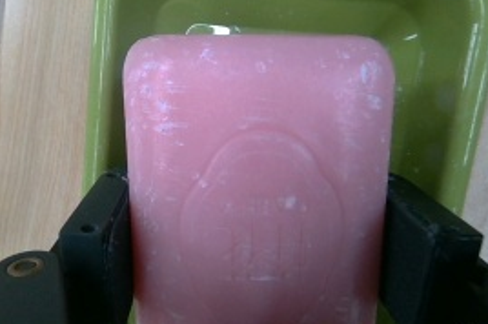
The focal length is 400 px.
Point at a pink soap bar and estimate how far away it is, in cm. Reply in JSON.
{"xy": [259, 111], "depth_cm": 6.5}
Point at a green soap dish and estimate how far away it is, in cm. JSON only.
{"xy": [427, 11], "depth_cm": 9.3}
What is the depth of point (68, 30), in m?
0.137
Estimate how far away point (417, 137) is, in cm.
10.0
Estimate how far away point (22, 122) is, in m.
0.145
